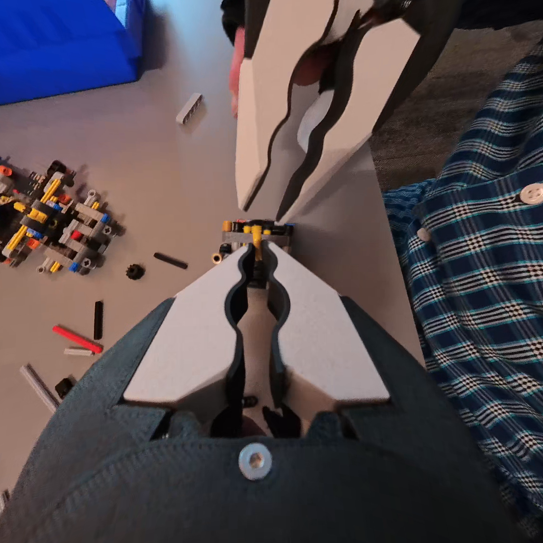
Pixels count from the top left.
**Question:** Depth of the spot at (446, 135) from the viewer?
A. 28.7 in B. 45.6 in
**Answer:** B. 45.6 in

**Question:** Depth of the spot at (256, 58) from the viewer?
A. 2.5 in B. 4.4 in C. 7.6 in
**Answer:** B. 4.4 in

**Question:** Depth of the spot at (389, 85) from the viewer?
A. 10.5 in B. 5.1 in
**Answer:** B. 5.1 in

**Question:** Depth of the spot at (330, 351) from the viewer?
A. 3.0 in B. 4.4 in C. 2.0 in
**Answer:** A. 3.0 in

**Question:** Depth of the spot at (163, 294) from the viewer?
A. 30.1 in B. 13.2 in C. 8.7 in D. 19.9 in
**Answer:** C. 8.7 in

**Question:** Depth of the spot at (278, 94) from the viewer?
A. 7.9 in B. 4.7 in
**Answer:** B. 4.7 in

